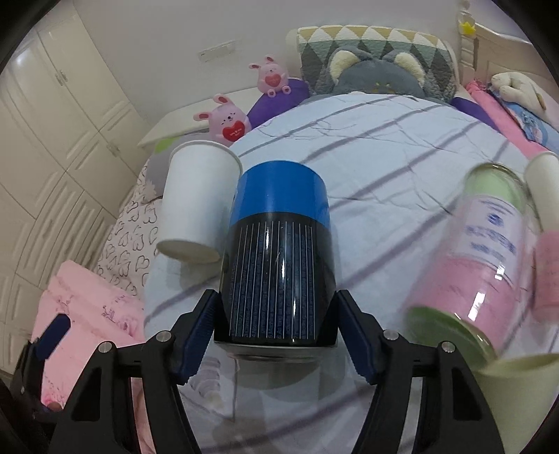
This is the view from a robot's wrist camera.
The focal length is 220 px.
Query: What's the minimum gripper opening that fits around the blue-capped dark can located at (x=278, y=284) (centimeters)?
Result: Approximately 5.7 centimeters.
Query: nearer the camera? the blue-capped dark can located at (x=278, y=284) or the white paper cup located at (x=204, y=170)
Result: Looks like the blue-capped dark can.
